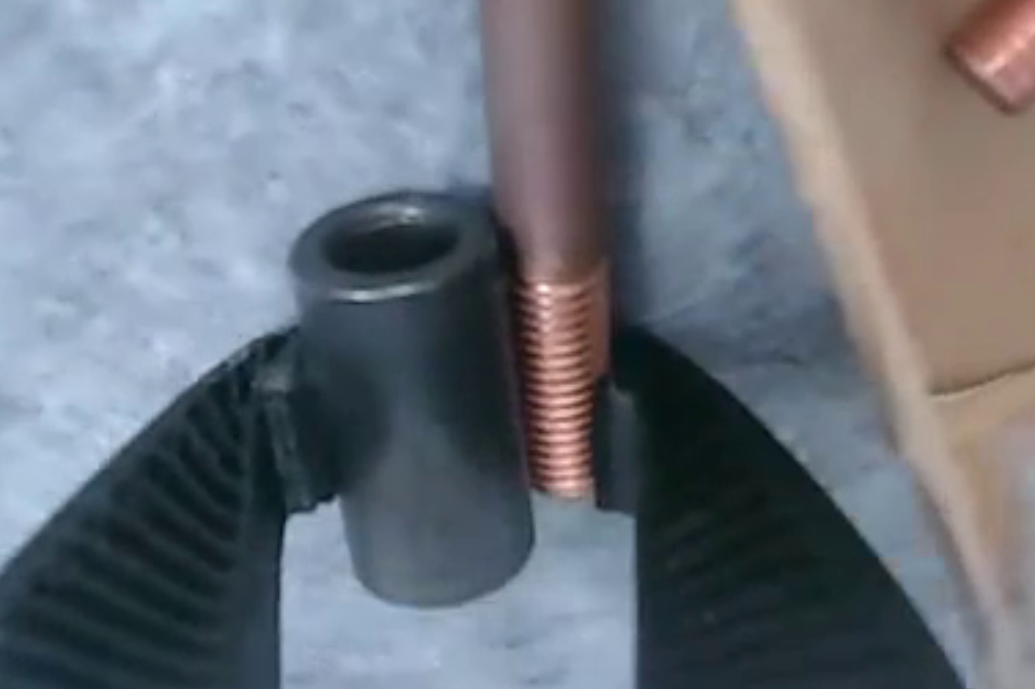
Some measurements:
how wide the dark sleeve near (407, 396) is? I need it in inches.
0.8 in
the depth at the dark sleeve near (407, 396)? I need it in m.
0.105 m
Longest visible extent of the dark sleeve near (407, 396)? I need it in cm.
3.7 cm
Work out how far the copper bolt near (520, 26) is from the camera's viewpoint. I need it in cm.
10.0 cm
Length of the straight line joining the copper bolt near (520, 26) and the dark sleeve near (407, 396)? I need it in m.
0.033 m
